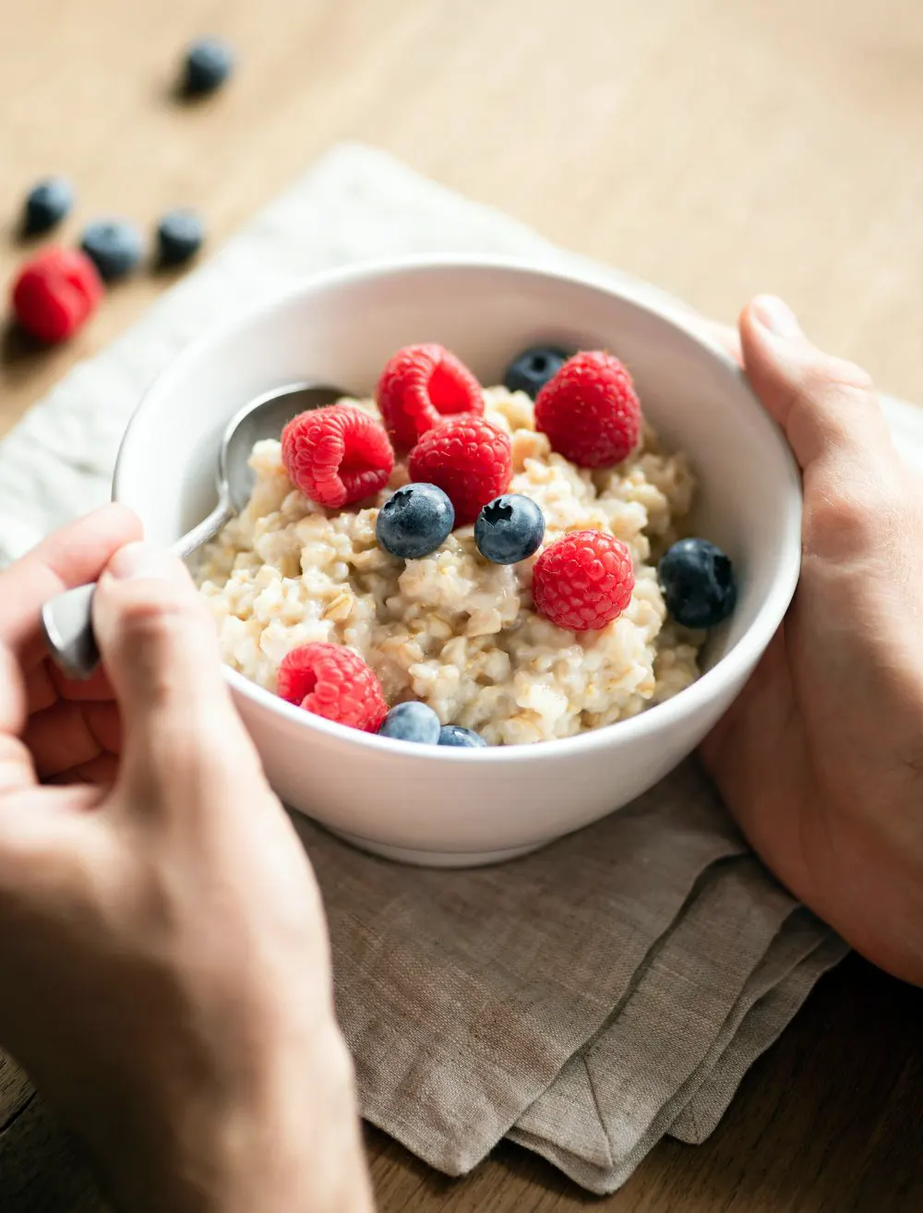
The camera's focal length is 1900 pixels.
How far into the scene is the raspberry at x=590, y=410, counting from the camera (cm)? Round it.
41
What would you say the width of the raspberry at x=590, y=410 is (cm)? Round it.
2
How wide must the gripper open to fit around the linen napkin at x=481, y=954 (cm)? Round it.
24
